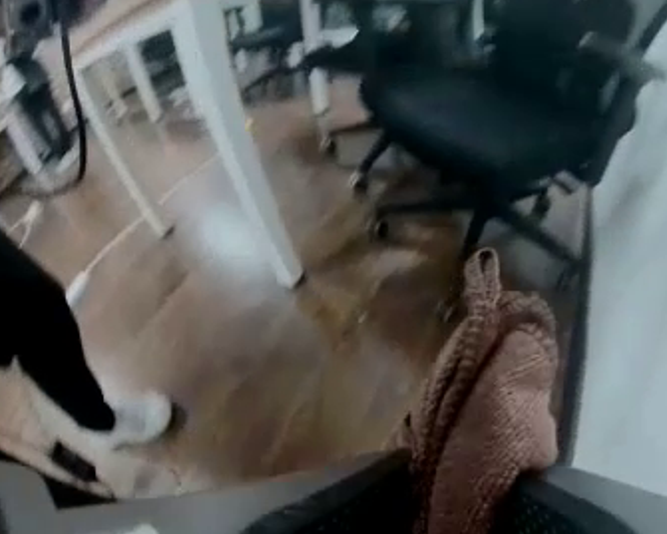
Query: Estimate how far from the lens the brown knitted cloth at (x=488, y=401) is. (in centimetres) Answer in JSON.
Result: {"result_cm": 7.6}
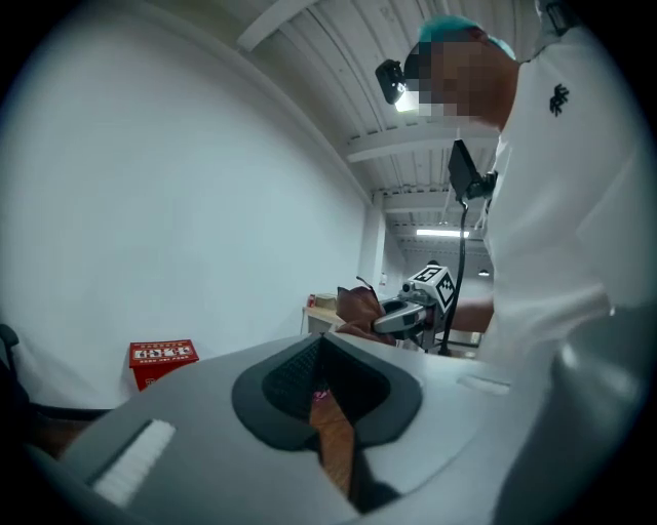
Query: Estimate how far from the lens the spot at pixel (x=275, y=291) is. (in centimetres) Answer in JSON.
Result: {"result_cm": 106.5}
